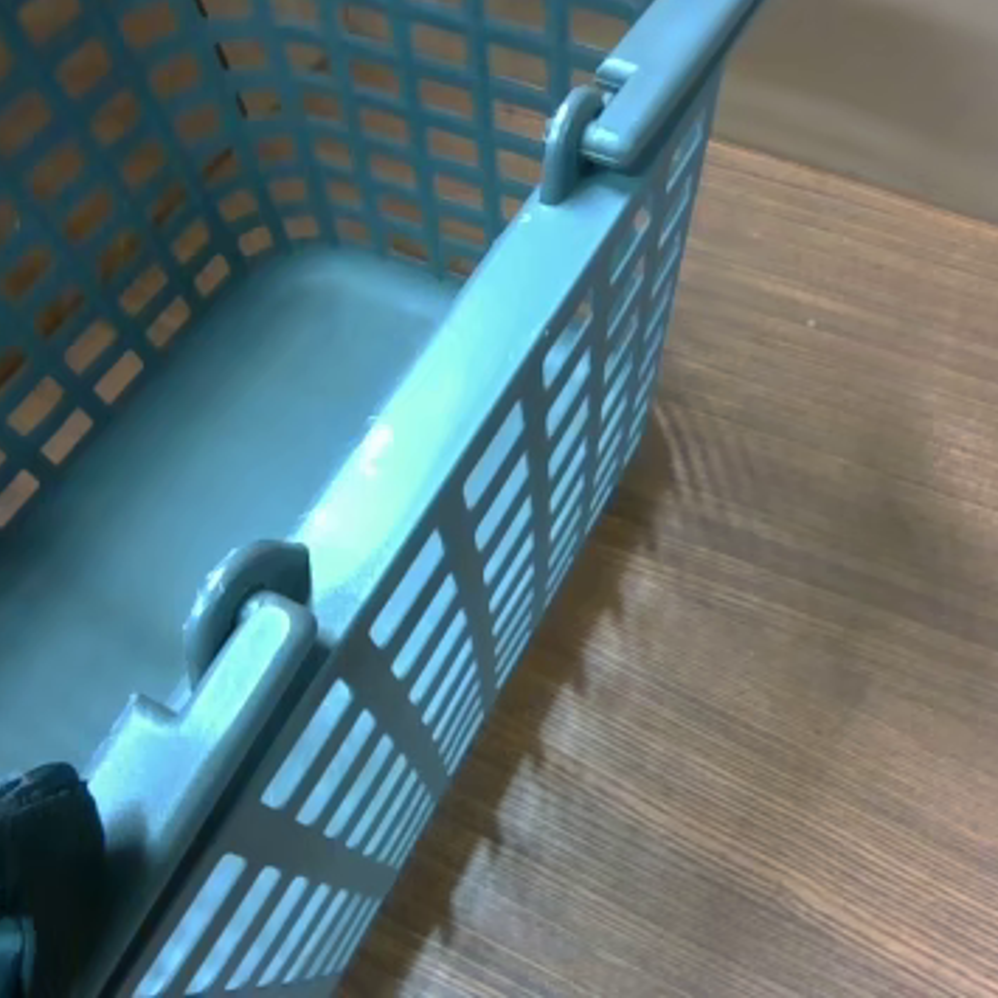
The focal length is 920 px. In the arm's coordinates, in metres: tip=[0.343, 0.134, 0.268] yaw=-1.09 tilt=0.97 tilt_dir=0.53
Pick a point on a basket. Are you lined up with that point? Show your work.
Basket: at (63, 201)
Going straight down, the gripper lands at: (620, 951)
Gap right in the image ≈ -0.221 m
Gap up in the image ≈ 0.264 m
Image right, in the arm's axes = (cos(yaw), sin(yaw)) = (cos(-1.09), sin(-1.09)) = (0.462, -0.887)
Image up, in the arm's axes = (-sin(yaw), cos(yaw)) = (0.887, 0.462)
Move = gap right · image right + gap up · image up = -0.221 · (0.462, -0.887) + 0.264 · (0.887, 0.462) = (0.132, 0.318) m
Goal = tip + move = (0.343, 0.134) + (0.132, 0.318) = (0.475, 0.452) m
Distance to move = √(0.132² + 0.318²) = 0.344 m
Lined up (within 0.02 m)? 0.344 ≥ 0.02, so no
